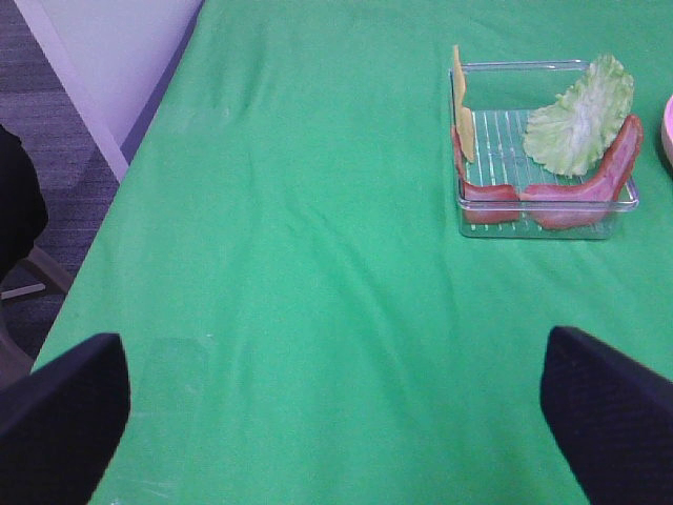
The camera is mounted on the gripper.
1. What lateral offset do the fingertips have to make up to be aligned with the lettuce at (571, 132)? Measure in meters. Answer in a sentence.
The arm's lateral step to align the jaws with the lettuce at (571, 132) is 0.222 meters right.
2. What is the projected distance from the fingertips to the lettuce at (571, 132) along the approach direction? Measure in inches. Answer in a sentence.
Along where the gripper points, the separation between its tips and the lettuce at (571, 132) is 14.7 inches.
